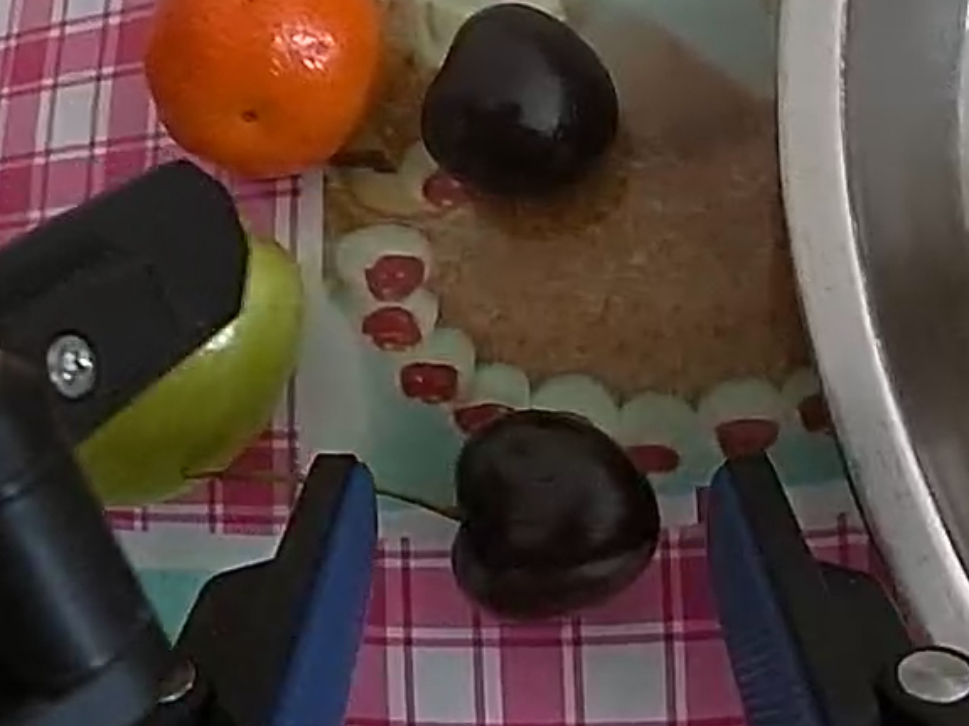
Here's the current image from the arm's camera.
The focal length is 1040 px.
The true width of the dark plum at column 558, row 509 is 0.025 meters.
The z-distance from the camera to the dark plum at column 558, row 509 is 0.123 meters.
